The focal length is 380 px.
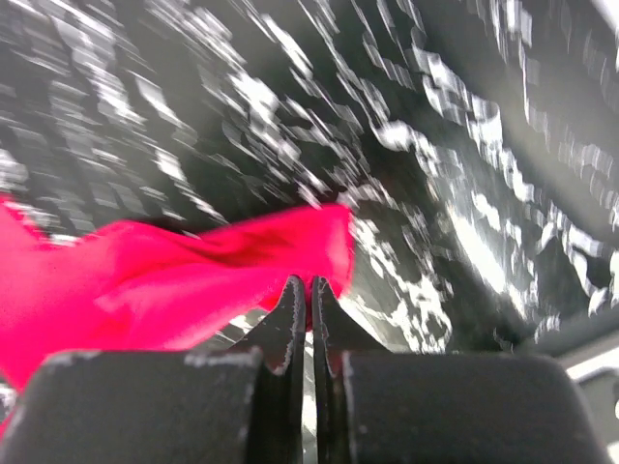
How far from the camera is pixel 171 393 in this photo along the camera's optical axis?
32 mm

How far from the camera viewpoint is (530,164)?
322 mm

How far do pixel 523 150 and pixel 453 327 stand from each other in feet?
0.581

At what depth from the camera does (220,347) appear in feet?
1.485

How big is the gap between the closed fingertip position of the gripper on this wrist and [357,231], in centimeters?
23.2

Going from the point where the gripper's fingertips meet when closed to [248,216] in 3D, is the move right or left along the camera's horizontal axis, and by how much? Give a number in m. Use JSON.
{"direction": "left", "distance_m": 0.067}

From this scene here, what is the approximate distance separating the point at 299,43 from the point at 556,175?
10.01 inches

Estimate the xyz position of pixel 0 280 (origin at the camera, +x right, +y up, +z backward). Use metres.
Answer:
(-0.430, -0.061, -0.515)

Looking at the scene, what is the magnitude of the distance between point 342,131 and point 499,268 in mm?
193

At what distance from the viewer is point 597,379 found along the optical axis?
1.133ft

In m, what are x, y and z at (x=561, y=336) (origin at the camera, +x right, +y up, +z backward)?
(0.232, -0.094, -0.351)

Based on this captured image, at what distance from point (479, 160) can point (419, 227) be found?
7.9 centimetres

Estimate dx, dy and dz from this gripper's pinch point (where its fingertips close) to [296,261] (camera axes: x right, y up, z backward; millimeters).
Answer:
(-15, -6, -235)

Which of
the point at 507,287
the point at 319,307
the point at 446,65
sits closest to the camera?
the point at 319,307

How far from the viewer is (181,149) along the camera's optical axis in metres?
0.403

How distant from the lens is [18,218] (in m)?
0.485

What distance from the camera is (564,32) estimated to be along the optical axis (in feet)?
0.962

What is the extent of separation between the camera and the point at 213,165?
1.306 feet

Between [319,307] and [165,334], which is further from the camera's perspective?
[165,334]

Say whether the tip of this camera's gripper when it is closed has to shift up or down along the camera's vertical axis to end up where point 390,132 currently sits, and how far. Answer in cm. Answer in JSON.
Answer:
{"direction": "up", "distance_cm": 11.4}

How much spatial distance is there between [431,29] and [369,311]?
0.267 meters

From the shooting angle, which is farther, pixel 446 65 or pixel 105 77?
pixel 105 77

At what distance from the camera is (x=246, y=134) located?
0.381 m

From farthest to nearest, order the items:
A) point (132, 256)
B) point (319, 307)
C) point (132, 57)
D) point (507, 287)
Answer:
point (132, 256) → point (132, 57) → point (507, 287) → point (319, 307)

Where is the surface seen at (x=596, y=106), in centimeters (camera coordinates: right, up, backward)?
(22.7, 10.4, -30.0)

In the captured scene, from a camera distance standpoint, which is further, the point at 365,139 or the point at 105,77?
the point at 105,77

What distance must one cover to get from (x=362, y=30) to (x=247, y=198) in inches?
7.58
